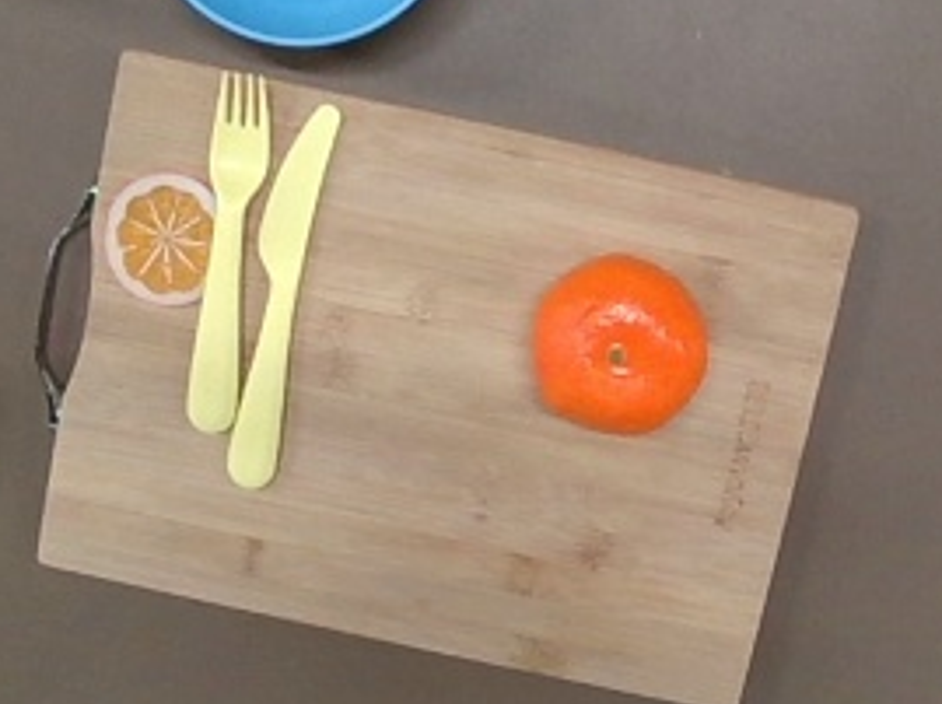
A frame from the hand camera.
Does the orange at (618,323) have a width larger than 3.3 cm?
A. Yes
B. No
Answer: A. Yes
